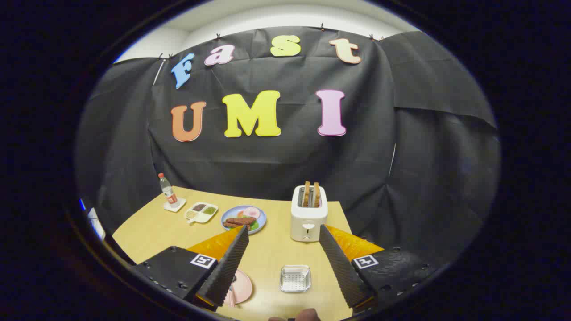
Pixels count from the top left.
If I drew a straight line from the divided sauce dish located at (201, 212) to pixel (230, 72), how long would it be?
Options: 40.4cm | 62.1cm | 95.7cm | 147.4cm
95.7cm

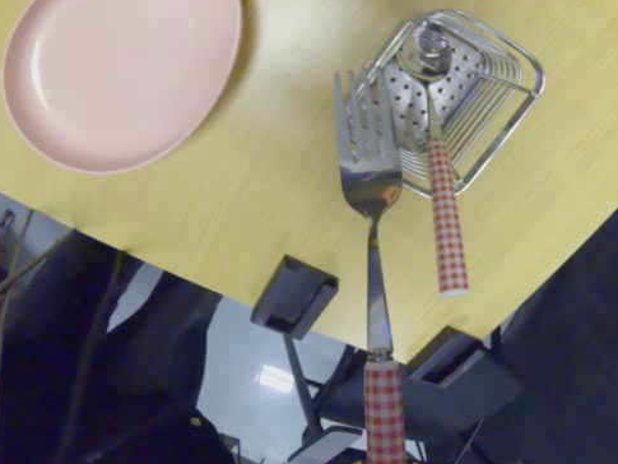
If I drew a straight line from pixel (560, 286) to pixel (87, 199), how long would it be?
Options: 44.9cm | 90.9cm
90.9cm

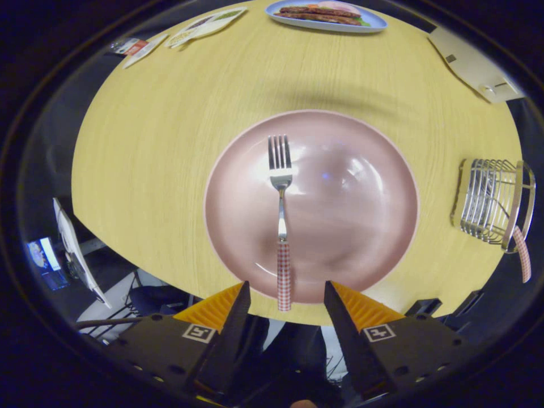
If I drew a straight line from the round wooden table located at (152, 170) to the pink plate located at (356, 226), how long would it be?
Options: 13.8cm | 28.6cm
28.6cm

